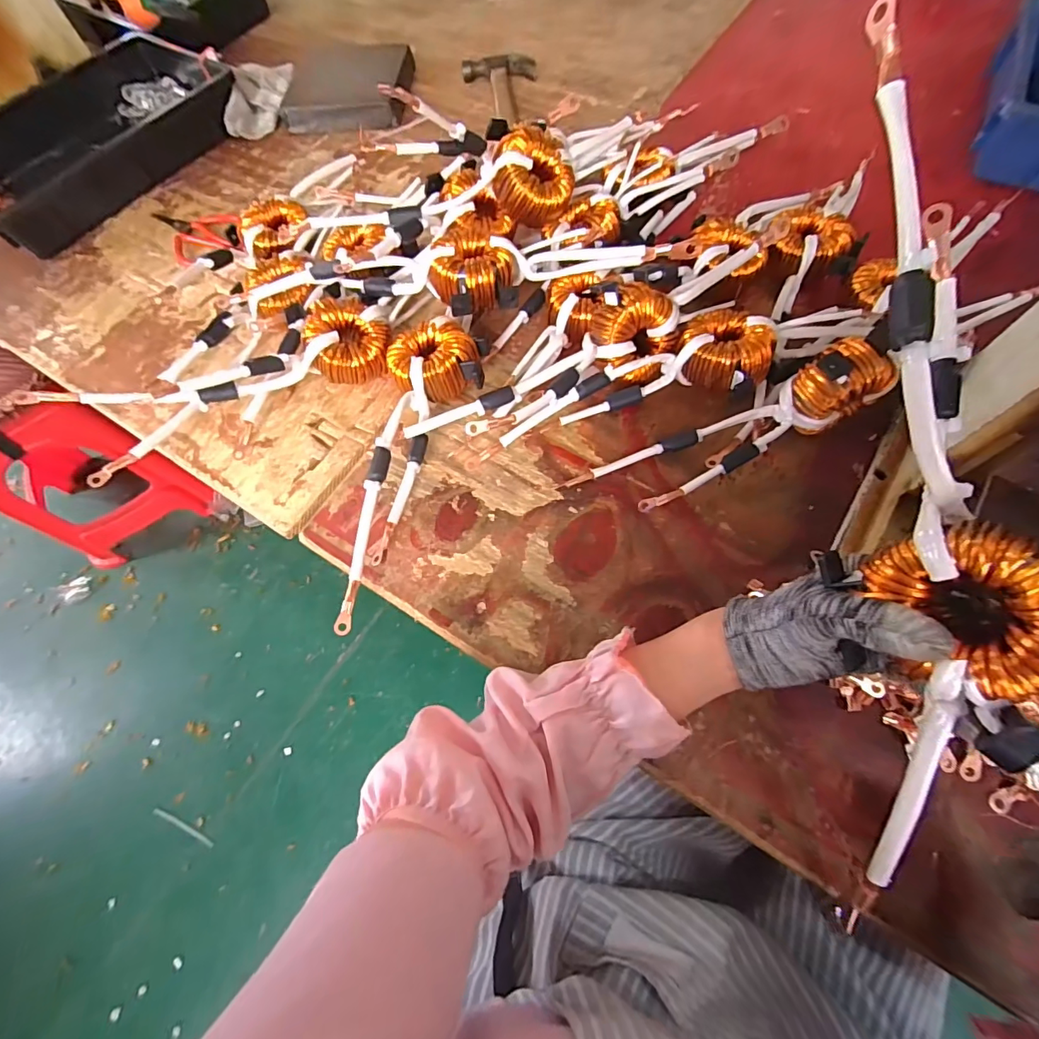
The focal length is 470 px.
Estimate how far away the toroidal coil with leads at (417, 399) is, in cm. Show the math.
Edge pixels: (478, 354), (334, 630)
Real span ≈ 26.7 cm
Span in the image = √((478 - 334)² + (630 - 354)²) = 311 px
Depth = focal length · real span / span in the image = 470 · 26.7 / 311 = 40.4 cm
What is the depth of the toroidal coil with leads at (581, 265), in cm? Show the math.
Edge pixels: (429, 280), (702, 251)
Real span ≈ 26.4 cm
Span in the image = √((702 - 429)² + (280 - 251)²) = 275 px
Depth = focal length · real span / span in the image = 470 · 26.4 / 275 = 45.1 cm
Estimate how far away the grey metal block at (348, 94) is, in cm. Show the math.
Edge pixels: (288, 89), (410, 89)
Real span ≈ 17.4 cm
Span in the image = 410 - 288 = 122 px
Depth = focal length · real span / span in the image = 470 · 17.4 / 122 = 67.0 cm
